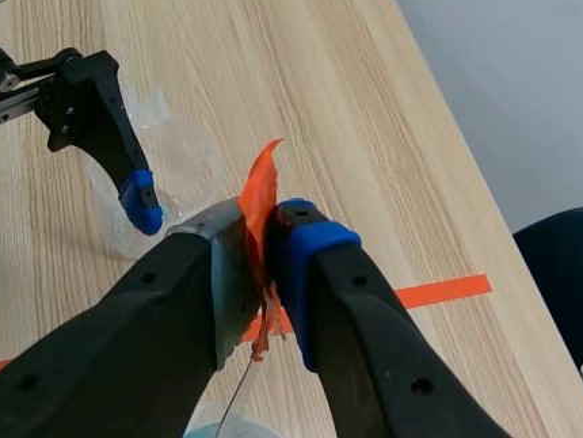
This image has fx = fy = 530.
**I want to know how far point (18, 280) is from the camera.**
Somewhere near 39.2 centimeters.

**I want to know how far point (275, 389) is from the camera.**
Somewhere near 41.2 centimeters.

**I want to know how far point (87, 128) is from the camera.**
Somewhere near 28.2 centimeters.

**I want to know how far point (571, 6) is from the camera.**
Somewhere near 79.7 centimeters.

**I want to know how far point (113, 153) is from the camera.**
Somewhere near 27.6 centimeters.

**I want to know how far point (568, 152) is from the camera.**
Somewhere near 100.7 centimeters.

